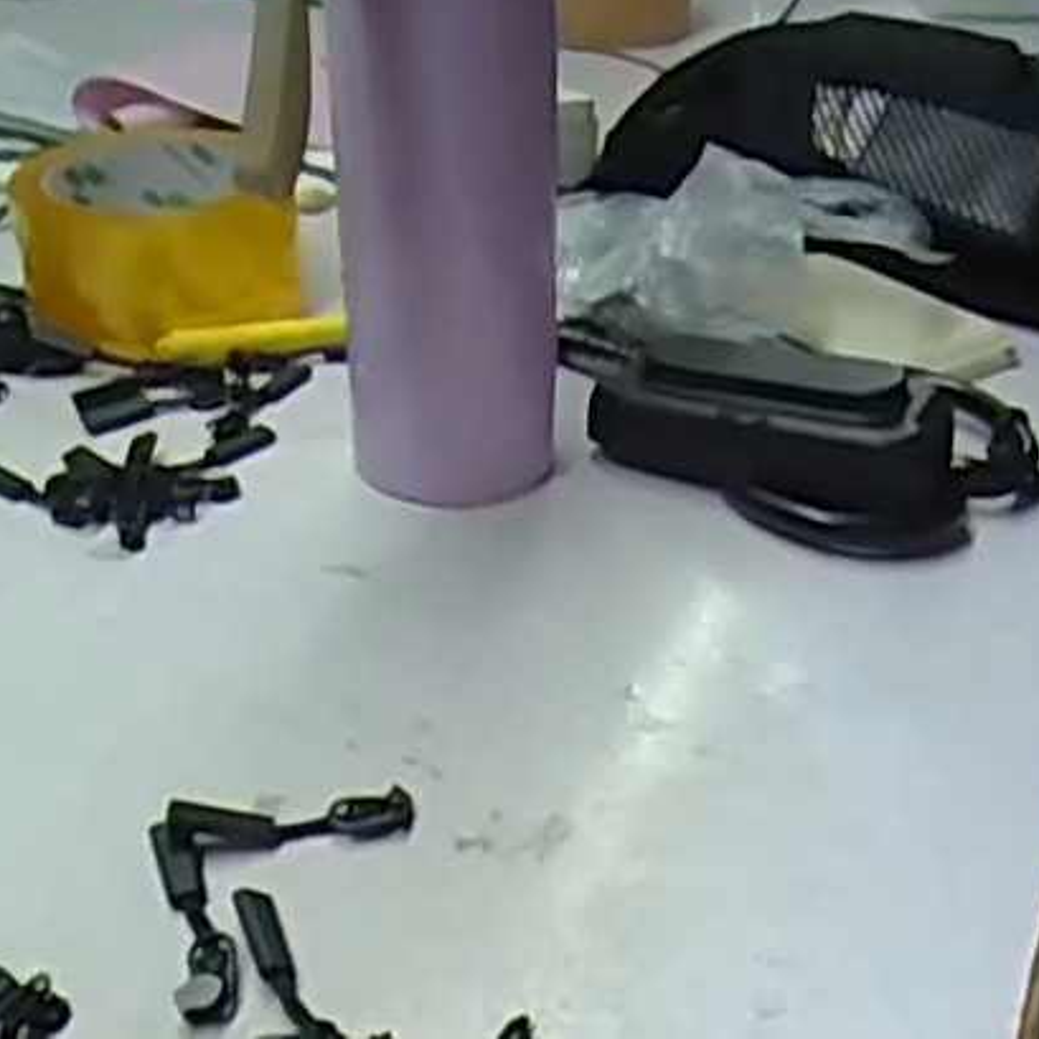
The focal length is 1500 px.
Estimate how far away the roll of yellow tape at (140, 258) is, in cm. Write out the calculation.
Edges: (15, 235), (297, 235)
True size ≈ 10.6 cm
Size in the image = 297 − 15 = 282 px
Distance from the camera = focal length × true size / size in the image = 1500 × 10.6 / 282 = 56.4 cm
